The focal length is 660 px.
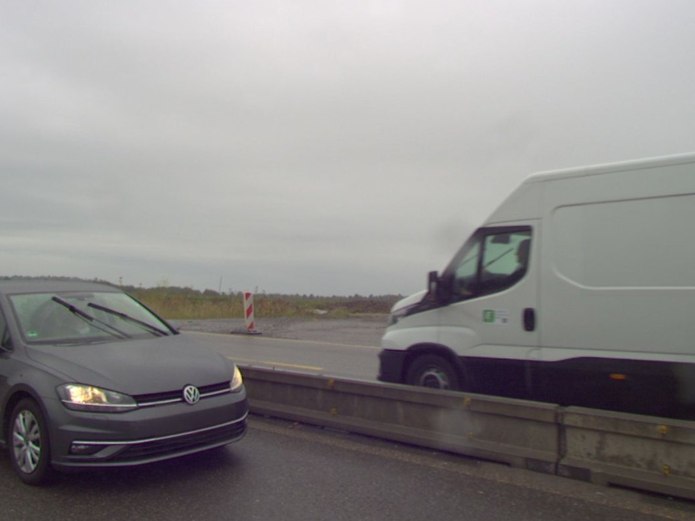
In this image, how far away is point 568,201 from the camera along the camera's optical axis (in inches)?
243

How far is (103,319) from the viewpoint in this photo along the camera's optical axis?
682 cm

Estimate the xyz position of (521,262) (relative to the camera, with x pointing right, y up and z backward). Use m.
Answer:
(1.71, -0.02, -6.57)

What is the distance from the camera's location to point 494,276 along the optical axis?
6.78 meters

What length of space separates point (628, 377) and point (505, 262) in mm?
1545

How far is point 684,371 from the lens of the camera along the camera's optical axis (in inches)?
219

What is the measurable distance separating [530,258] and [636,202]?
1.09m

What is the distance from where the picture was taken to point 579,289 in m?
6.19

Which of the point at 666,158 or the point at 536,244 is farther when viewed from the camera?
the point at 536,244

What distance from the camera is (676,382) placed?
18.1ft

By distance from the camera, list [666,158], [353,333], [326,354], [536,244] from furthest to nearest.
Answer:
[353,333]
[326,354]
[536,244]
[666,158]

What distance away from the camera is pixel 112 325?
22.0 ft

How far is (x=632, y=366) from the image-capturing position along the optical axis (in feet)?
19.0

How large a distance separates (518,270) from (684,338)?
153cm

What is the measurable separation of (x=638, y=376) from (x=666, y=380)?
9.6 inches

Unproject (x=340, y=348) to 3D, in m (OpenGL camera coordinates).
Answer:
(-0.17, -1.93, -14.90)

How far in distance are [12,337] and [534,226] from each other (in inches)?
215

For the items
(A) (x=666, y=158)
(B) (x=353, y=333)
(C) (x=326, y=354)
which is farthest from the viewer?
(B) (x=353, y=333)

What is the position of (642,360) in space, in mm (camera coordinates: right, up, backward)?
(2528, -837, -5751)

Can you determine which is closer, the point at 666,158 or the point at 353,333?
the point at 666,158

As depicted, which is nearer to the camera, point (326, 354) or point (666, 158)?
point (666, 158)

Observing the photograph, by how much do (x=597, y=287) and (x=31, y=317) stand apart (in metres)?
5.79

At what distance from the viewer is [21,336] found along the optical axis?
274 inches
